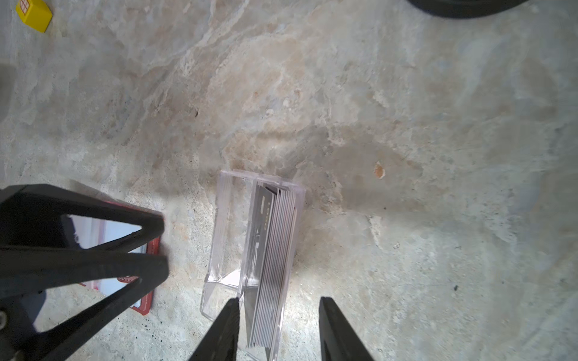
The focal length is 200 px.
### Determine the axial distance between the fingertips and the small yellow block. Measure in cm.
About 27.4 cm

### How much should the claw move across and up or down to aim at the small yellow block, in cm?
30.8 cm left, 16.5 cm up

